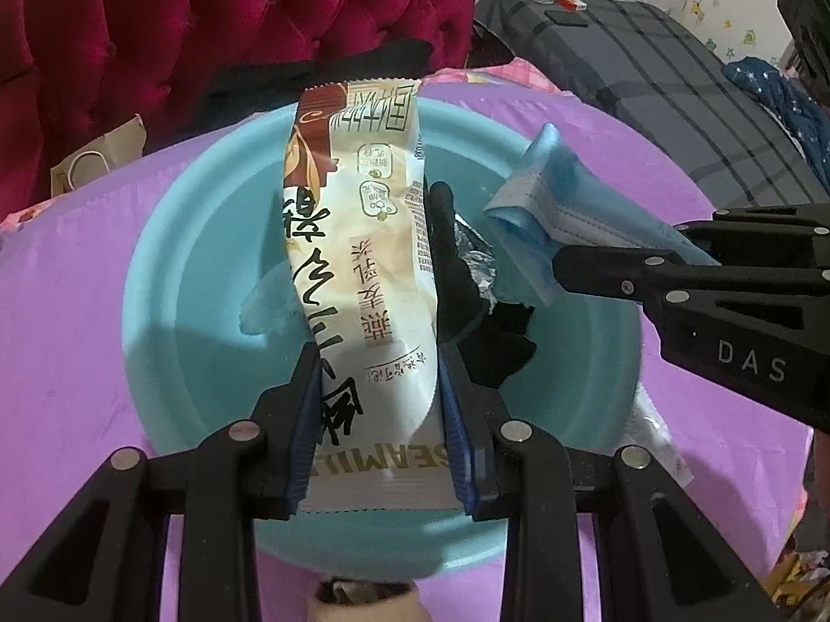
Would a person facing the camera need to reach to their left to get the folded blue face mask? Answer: Yes.
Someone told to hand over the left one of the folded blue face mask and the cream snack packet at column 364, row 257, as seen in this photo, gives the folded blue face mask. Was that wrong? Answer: Yes.
